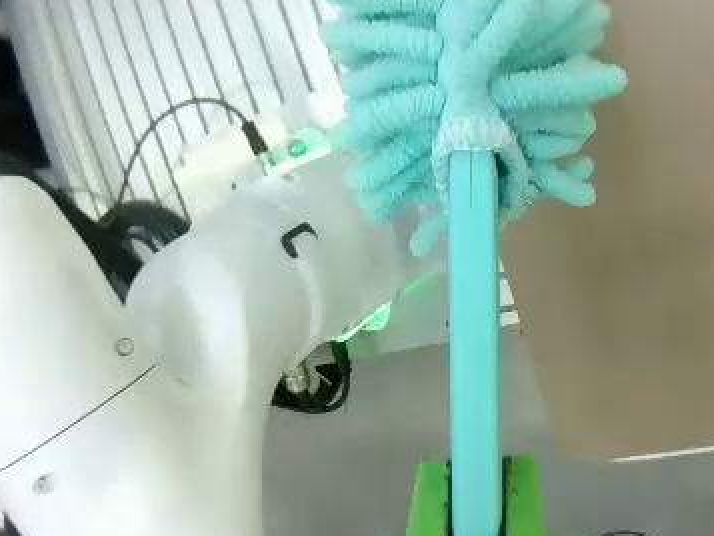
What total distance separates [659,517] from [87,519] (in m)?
1.384

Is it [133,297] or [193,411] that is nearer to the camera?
[193,411]

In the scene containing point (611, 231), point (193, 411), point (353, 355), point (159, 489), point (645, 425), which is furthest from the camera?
point (353, 355)

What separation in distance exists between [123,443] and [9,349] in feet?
0.220

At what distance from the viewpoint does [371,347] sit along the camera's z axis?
2.174 ft

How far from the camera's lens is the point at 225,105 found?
0.647 meters

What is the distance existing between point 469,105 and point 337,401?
21.87 inches

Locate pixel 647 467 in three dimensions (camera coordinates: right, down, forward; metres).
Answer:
(0.591, 0.411, 1.362)

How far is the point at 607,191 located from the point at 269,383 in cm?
22.5

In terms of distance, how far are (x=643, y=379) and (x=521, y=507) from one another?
34.5cm

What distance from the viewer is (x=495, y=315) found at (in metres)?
0.131

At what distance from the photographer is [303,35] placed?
0.597m

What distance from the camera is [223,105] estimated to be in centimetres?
64.8

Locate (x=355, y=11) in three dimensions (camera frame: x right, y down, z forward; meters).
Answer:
(-0.001, -0.057, 0.153)

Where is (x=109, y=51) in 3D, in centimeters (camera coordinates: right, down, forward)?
(-25.5, -21.9, 68.5)

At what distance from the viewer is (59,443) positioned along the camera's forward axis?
299mm

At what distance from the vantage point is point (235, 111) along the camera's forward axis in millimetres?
601

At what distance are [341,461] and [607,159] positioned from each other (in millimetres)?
1350

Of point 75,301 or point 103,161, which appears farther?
point 103,161

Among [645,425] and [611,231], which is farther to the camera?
[645,425]

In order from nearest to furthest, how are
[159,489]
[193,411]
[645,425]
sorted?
[159,489]
[193,411]
[645,425]

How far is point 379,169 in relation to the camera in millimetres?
151

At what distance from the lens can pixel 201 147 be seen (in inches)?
26.02
